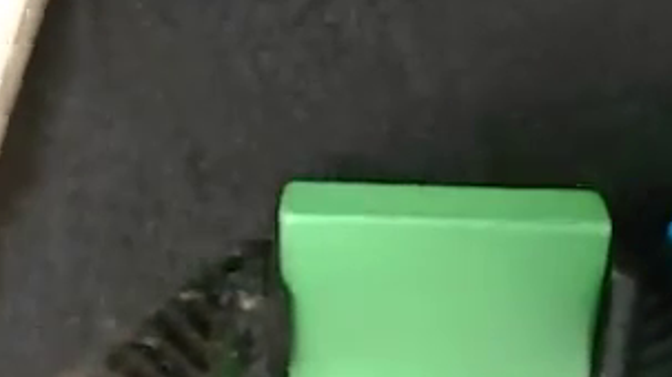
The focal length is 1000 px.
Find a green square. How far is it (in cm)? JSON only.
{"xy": [446, 304], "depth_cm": 12.2}
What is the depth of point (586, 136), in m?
0.12
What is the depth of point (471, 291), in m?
0.12
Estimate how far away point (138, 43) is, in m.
0.12
